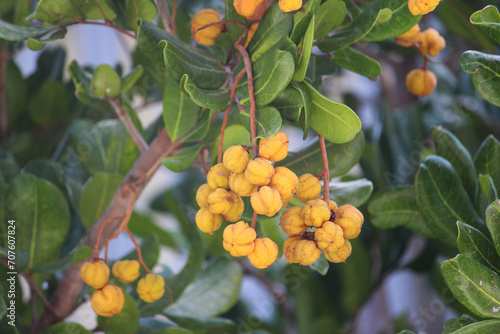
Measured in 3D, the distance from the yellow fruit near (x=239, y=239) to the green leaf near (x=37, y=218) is 26.0 centimetres.
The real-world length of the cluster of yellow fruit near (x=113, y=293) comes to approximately 6.1 centimetres.
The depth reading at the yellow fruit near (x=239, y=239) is 49.4 centimetres.
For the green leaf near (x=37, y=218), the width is 5.2 centimetres.
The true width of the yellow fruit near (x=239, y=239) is 2.2 centimetres.
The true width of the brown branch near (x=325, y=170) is 0.4 centimetres.
